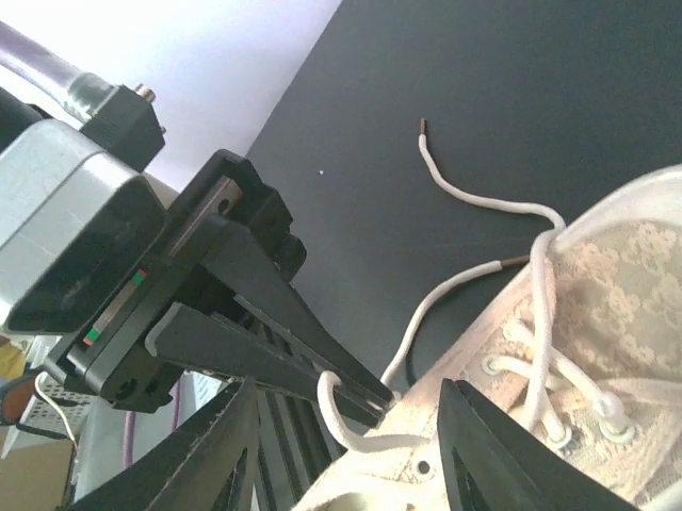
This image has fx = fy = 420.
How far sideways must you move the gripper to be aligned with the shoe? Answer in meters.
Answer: right by 0.078 metres
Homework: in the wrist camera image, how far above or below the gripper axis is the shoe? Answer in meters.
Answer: down by 0.025 metres
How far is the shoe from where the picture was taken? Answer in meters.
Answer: 0.124 metres
